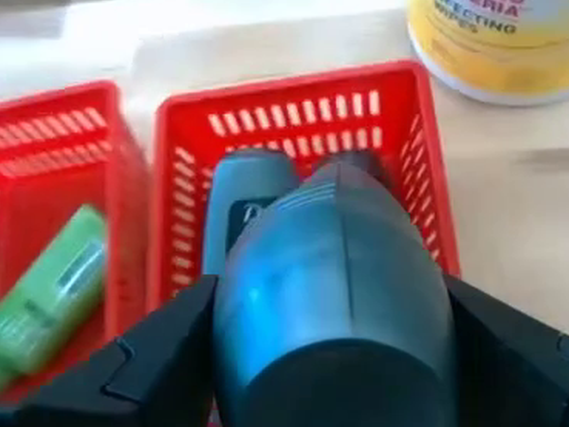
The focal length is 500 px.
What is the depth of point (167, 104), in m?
0.216
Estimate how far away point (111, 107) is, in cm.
22.4
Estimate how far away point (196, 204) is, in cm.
23.1
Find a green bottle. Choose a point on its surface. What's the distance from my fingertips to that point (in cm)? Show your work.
Where the fingertips would meet: pixel (335, 305), depth ≈ 10.9 cm
Green bottle: pixel (48, 304), depth ≈ 23.3 cm
Ahead = object depth − fingertip depth = 23.3 − 10.9 = 12.4 cm
Right of the fingertips ≈ -12.2 cm
Down from the fingertips ≈ 2.1 cm
Straight-line distance = √(ahead² + right² + down²) = √(12.4² + (-12.2)² + 2.1²) = 17.5 cm
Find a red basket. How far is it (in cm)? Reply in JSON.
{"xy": [315, 116], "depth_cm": 22.7}
